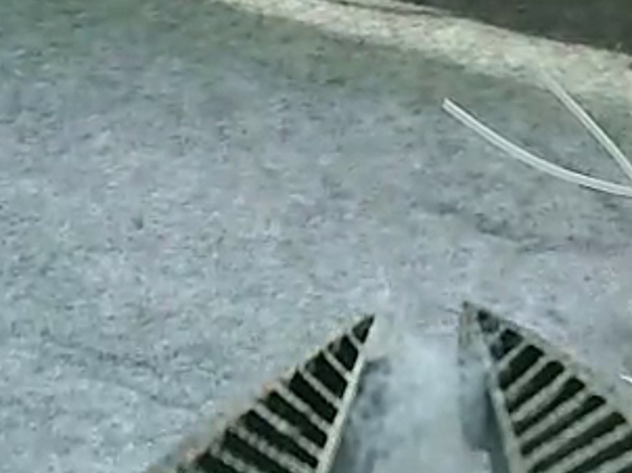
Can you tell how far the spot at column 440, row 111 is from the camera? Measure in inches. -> 13.1 in
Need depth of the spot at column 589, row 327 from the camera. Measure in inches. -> 10.3 in
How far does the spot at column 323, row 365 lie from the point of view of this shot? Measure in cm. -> 12.4 cm
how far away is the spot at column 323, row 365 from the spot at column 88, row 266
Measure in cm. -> 16.9 cm
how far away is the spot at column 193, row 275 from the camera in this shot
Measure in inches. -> 10.9 in
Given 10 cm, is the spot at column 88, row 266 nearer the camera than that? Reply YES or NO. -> NO
